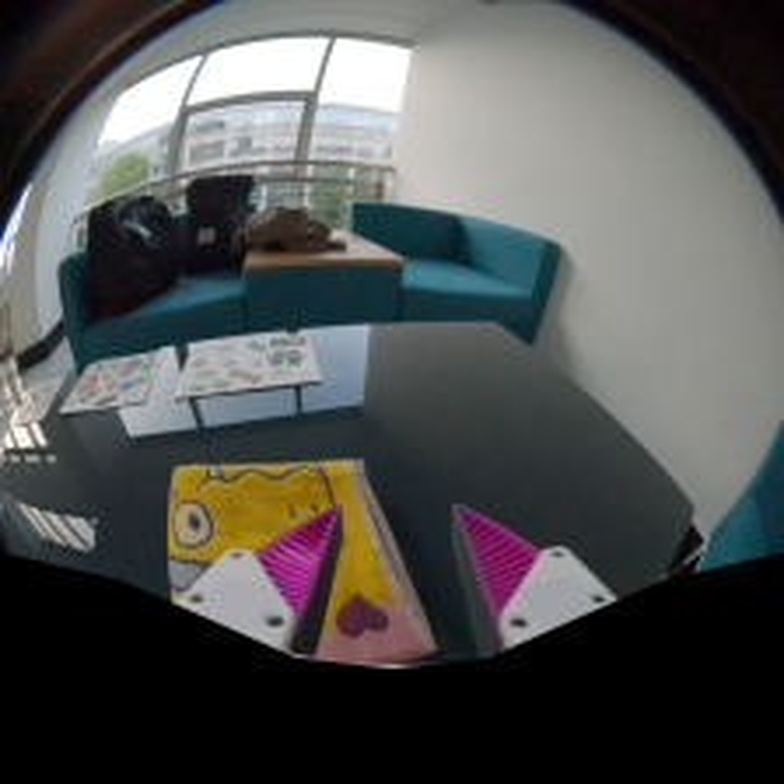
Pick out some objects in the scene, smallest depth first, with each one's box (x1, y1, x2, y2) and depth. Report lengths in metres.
yellow cartoon towel: [168, 462, 438, 665]; 0.156 m
white sticker sheet: [175, 332, 322, 399]; 0.417 m
brown bag: [245, 203, 329, 252]; 0.742 m
black bag: [182, 175, 256, 273]; 0.882 m
teal sofa: [350, 200, 560, 343]; 1.329 m

